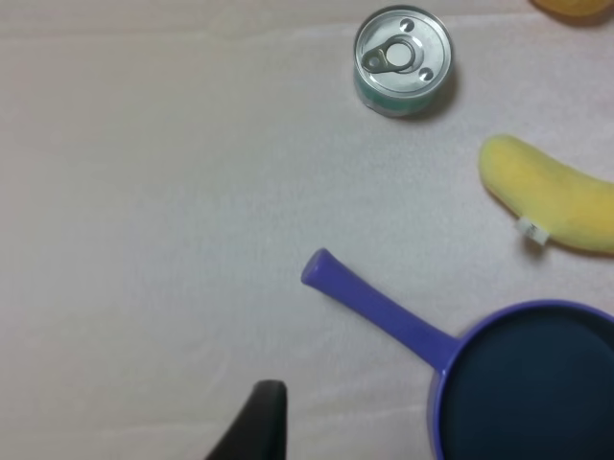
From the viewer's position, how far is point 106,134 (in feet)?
1.320

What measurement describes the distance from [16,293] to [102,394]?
87 millimetres

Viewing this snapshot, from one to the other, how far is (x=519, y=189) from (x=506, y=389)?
0.416ft

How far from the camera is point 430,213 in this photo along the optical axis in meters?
0.396

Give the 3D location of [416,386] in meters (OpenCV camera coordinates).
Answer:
(0.067, 0.098, 0.374)

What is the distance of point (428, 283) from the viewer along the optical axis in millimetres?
387

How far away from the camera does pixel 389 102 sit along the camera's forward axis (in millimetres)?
385

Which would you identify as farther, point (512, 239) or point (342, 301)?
point (512, 239)

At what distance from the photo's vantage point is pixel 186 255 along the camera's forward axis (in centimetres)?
38.9

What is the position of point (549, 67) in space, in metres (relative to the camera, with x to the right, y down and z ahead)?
(0.168, -0.118, 0.416)

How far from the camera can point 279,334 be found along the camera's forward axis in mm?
380

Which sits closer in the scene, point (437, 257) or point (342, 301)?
point (342, 301)

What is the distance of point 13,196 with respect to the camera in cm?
39.4

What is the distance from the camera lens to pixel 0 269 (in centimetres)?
38.5

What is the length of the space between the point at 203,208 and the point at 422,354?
6.77 inches

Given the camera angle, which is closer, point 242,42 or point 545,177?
point 545,177

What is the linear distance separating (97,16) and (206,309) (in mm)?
223

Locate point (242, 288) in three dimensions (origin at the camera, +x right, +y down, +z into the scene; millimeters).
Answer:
(-46, 36, 385)

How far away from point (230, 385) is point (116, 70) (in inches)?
9.10

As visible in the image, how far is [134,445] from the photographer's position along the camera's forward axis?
36.7 centimetres

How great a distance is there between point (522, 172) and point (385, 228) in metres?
0.093
